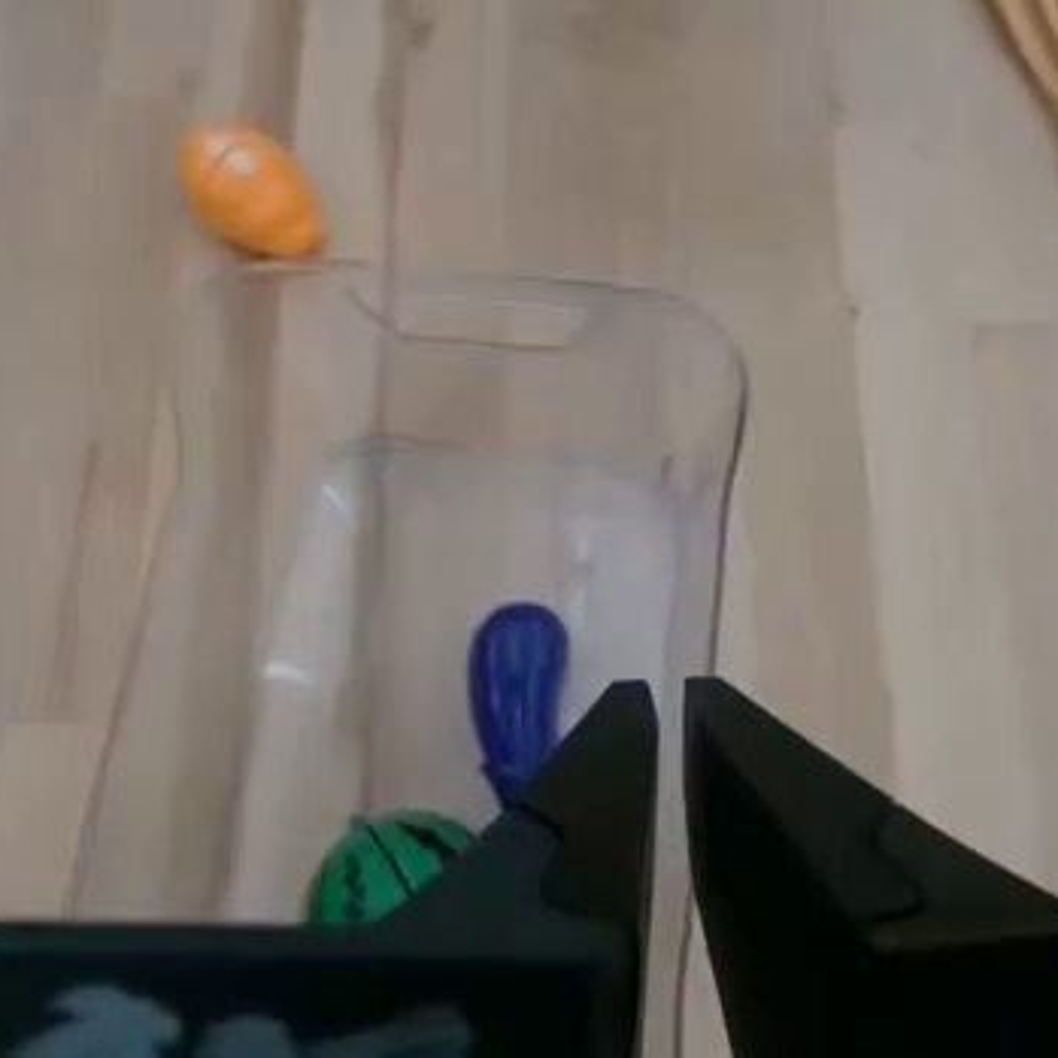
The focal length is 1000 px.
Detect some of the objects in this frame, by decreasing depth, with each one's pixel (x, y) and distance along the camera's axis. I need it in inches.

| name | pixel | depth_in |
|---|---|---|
| clear plastic bin | [368, 468] | 13.6 |
| orange toy | [247, 189] | 13.6 |
| blue toy eggplant | [519, 653] | 11.8 |
| green toy watermelon | [380, 862] | 10.2 |

